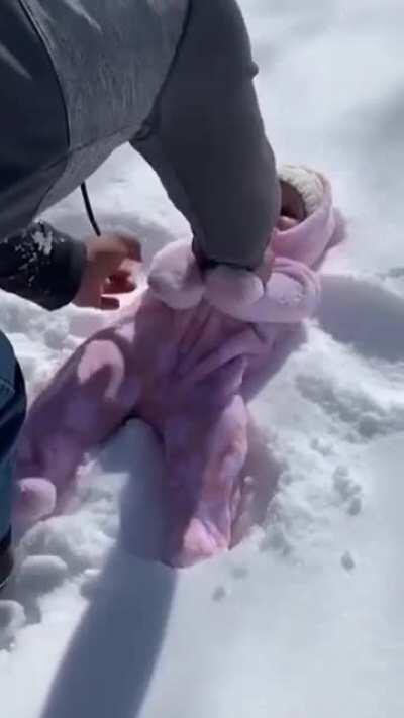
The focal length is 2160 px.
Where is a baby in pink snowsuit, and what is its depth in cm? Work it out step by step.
Location: (181, 379)
Endpoints: (35, 518), (329, 188)
Apparent span = sqrt((329 - 35)**2 + (518 - 188)**2) = 442 px
Physical span ~ 68.0 cm
Depth = focal length * physical span / apparent span = 2160 * 68.0 / 442 = 332.3 cm
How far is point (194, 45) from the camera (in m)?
2.978
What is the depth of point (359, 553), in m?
3.095
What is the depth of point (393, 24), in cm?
425.8
